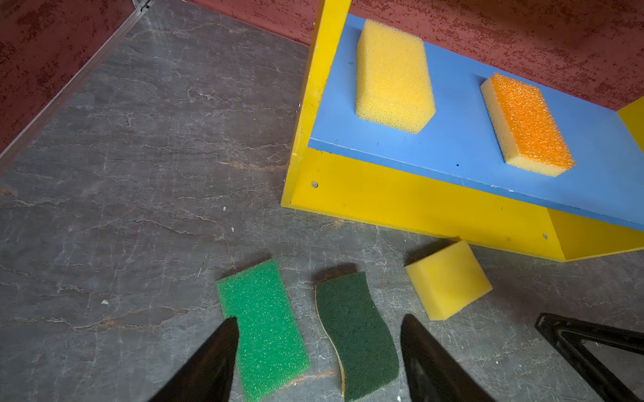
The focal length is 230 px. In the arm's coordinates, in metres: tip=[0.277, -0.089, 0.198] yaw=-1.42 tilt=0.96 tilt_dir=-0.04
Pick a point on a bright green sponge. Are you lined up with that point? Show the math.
Bright green sponge: pixel (271, 350)
Spot straight below the gripper: (279, 323)
Error right in the picture ≈ -0.005 m
Error up in the picture ≈ -0.022 m
Picture right, in the arm's axes = (cos(yaw), sin(yaw)) = (cos(-1.42), sin(-1.42)) = (0.150, -0.989)
Picture up, in the arm's axes = (-sin(yaw), cos(yaw)) = (0.989, 0.150)
Move = error right × picture right + error up × picture up = -0.005 × (0.150, -0.989) + (-0.022) × (0.989, 0.150) = (-0.023, 0.002) m
Goal = tip + move = (0.277, -0.089) + (-0.023, 0.002) = (0.254, -0.087) m
Length of the move = √((-0.023)² + 0.002²) = 0.023 m
Lined up (within 0.02 m)? 0.023 ≥ 0.02, so no
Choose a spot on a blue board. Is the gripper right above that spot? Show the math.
Blue board: pixel (452, 152)
Spot straight below the gripper: (279, 323)
Error right in the picture ≈ 0.154 m
Error up in the picture ≈ 0.147 m
Picture right, in the arm's axes = (cos(yaw), sin(yaw)) = (cos(-1.42), sin(-1.42)) = (0.150, -0.989)
Picture up, in the arm's axes = (-sin(yaw), cos(yaw)) = (0.989, 0.150)
Move = error right × picture right + error up × picture up = 0.154 × (0.150, -0.989) + 0.147 × (0.989, 0.150) = (0.168, -0.130) m
Goal = tip + move = (0.277, -0.089) + (0.168, -0.130) = (0.445, -0.219) m
Length of the move = √(0.168² + (-0.130)²) = 0.212 m
Lined up (within 0.02 m)? 0.212 ≥ 0.02, so no
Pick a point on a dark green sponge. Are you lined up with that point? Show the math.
Dark green sponge: pixel (354, 325)
Spot straight below the gripper: (279, 323)
Error right in the picture ≈ 0.084 m
Error up in the picture ≈ -0.003 m
Picture right, in the arm's axes = (cos(yaw), sin(yaw)) = (cos(-1.42), sin(-1.42)) = (0.150, -0.989)
Picture up, in the arm's axes = (-sin(yaw), cos(yaw)) = (0.989, 0.150)
Move = error right × picture right + error up × picture up = 0.084 × (0.150, -0.989) + (-0.003) × (0.989, 0.150) = (0.010, -0.084) m
Goal = tip + move = (0.277, -0.089) + (0.010, -0.084) = (0.287, -0.173) m
Length of the move = √(0.010² + (-0.084)²) = 0.085 m
Lined up (within 0.02 m)? 0.085 ≥ 0.02, so no
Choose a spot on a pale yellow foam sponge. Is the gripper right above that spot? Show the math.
Pale yellow foam sponge: pixel (394, 96)
Spot straight below the gripper: (279, 323)
Error right in the picture ≈ 0.076 m
Error up in the picture ≈ 0.172 m
Picture right, in the arm's axes = (cos(yaw), sin(yaw)) = (cos(-1.42), sin(-1.42)) = (0.150, -0.989)
Picture up, in the arm's axes = (-sin(yaw), cos(yaw)) = (0.989, 0.150)
Move = error right × picture right + error up × picture up = 0.076 × (0.150, -0.989) + 0.172 × (0.989, 0.150) = (0.182, -0.049) m
Goal = tip + move = (0.277, -0.089) + (0.182, -0.049) = (0.459, -0.138) m
Length of the move = √(0.182² + (-0.049)²) = 0.188 m
Lined up (within 0.02 m)? 0.188 ≥ 0.02, so no
